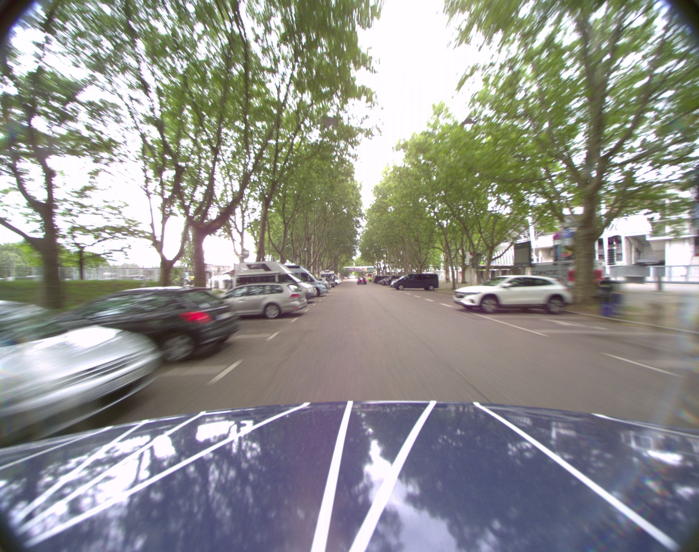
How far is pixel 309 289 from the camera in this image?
14701mm

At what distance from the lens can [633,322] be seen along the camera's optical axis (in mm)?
8689

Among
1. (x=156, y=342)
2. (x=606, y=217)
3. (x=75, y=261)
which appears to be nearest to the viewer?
(x=156, y=342)

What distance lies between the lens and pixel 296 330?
26.0 ft

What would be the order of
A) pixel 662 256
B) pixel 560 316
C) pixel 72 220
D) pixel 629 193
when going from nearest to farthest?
pixel 560 316 → pixel 629 193 → pixel 72 220 → pixel 662 256

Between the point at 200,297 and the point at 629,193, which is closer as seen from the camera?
the point at 200,297

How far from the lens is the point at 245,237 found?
3972 centimetres

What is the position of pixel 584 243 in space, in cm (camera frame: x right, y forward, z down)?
(1099, 1154, -167)

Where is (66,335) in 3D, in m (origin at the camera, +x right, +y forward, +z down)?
(-4.05, 3.49, 0.80)

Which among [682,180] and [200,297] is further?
[682,180]

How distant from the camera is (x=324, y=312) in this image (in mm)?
11611

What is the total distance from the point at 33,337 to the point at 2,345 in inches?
11.5

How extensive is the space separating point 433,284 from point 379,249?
45398 mm

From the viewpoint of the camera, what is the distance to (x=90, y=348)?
3.20m

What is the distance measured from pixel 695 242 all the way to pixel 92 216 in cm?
3752

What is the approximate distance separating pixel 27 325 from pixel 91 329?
155 centimetres

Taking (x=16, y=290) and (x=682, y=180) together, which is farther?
(x=682, y=180)

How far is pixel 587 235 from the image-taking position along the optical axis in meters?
11.5

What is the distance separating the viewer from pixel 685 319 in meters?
8.41

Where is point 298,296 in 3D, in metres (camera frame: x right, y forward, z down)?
(-2.16, 10.08, 0.73)

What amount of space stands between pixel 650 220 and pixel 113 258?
1972 inches

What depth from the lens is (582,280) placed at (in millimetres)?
11582

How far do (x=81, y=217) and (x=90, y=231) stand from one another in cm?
658
